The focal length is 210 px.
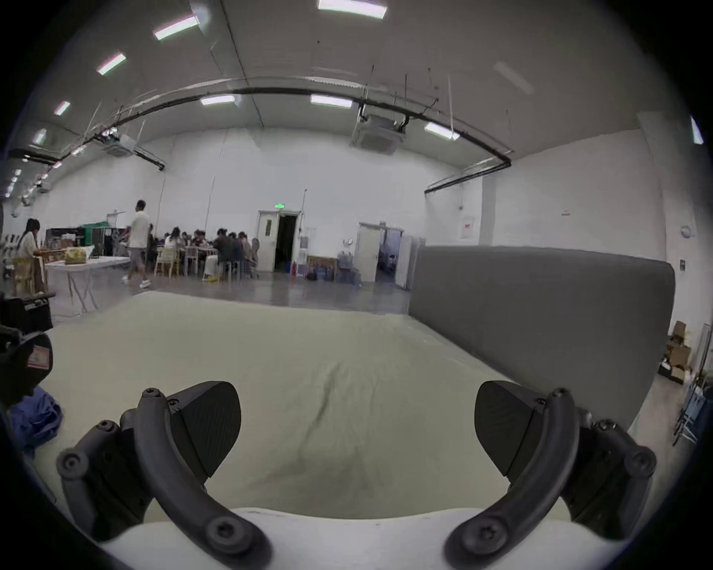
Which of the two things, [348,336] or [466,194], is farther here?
[466,194]

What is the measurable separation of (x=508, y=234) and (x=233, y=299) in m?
8.686

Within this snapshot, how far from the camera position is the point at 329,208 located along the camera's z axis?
705.2 cm

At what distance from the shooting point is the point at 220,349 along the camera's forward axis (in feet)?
2.080

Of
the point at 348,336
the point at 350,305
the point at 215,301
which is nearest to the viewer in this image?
the point at 348,336

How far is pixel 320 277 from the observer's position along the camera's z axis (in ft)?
21.920

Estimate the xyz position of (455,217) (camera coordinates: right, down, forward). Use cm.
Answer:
(429.3, -294.4, 819.3)

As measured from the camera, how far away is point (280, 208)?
21.851ft

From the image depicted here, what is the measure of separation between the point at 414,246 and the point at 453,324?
622.1 cm

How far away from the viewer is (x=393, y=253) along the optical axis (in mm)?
8457

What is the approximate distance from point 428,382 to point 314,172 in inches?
301.06

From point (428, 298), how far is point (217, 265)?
4.616 meters

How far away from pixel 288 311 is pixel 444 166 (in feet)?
30.619

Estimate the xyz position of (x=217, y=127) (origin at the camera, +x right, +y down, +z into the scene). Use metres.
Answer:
(-5.236, -5.928, 5.311)

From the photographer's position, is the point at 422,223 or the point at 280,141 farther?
the point at 422,223

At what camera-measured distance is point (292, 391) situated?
50.5cm

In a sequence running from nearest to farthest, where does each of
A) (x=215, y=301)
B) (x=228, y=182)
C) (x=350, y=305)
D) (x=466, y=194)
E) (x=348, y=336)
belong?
(x=348, y=336), (x=215, y=301), (x=350, y=305), (x=228, y=182), (x=466, y=194)

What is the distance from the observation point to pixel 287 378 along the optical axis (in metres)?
0.561

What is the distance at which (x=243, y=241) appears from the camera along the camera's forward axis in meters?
5.009

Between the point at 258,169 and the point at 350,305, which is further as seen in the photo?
the point at 258,169

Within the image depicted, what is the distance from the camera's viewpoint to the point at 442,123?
3.210m

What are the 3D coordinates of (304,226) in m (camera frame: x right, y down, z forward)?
(-1.776, -2.038, 6.955)

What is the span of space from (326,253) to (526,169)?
808.8 cm
